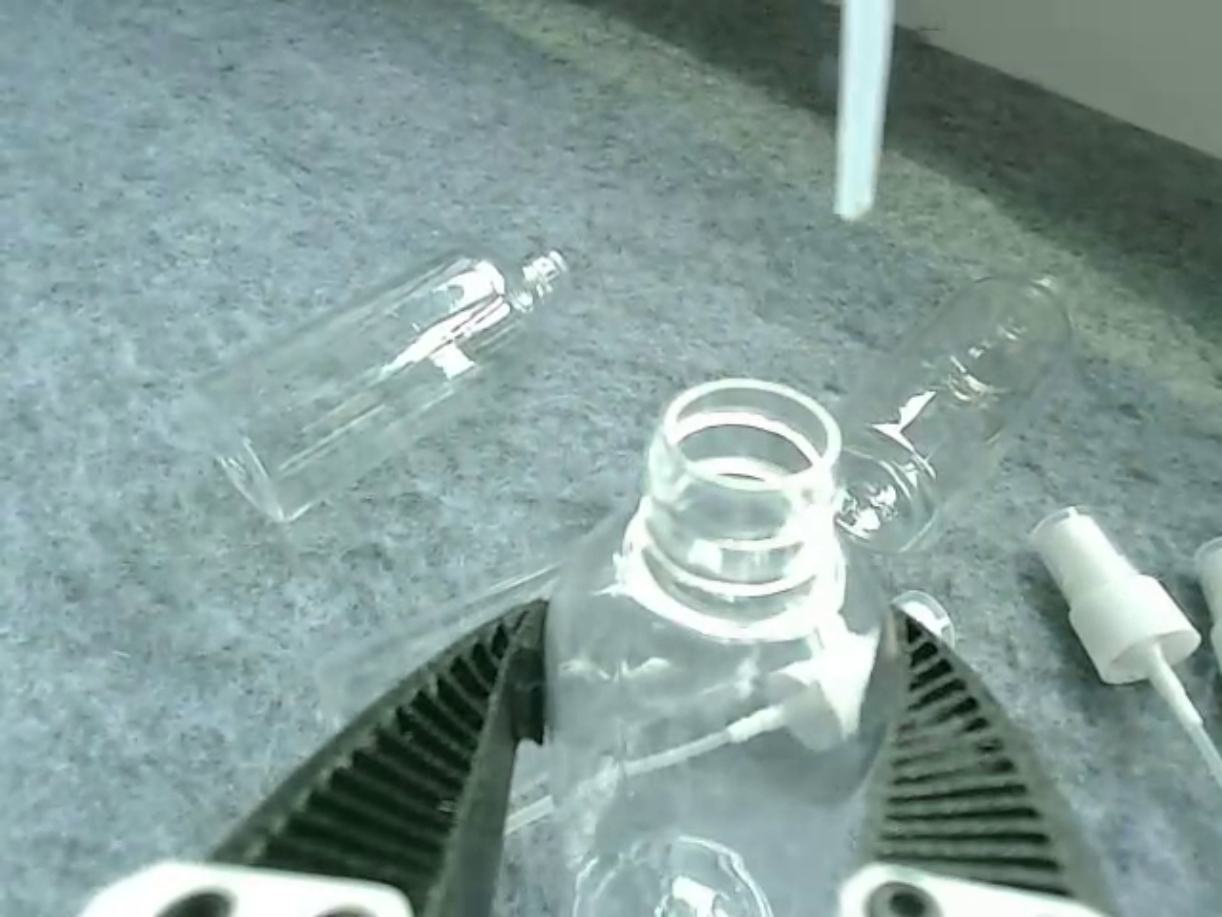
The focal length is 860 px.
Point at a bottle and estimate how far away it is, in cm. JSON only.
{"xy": [325, 402], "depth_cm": 25.2}
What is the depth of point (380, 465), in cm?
23.8
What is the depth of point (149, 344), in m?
0.262
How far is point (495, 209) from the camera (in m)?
0.319
